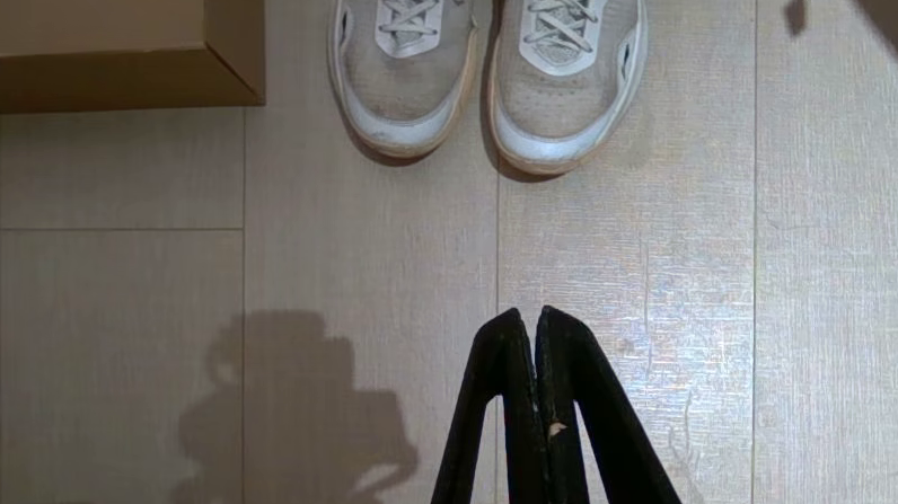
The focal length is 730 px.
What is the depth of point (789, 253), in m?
0.57
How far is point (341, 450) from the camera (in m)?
0.59
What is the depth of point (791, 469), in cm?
58.0
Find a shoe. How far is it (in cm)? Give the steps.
Position in the image: (571, 51)
Edge pixels: (493, 61), (644, 61)
Size in pixels = 644 - 493 = 151 px
True size ≈ 11.3 cm
Depth = focal length · true size / size in pixels = 730 · 11.3 / 151 = 54.6 cm
